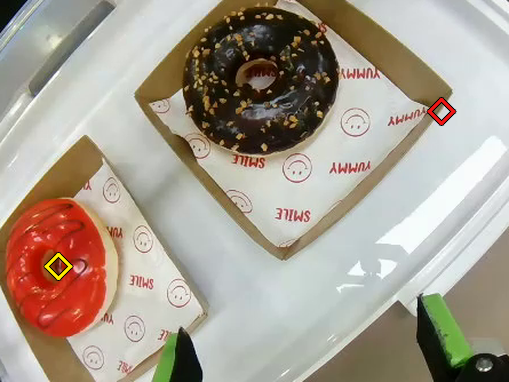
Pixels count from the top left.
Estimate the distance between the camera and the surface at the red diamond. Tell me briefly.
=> Roughly 22.8 cm.
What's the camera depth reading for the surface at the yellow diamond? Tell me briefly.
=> It's 25.5 cm away.
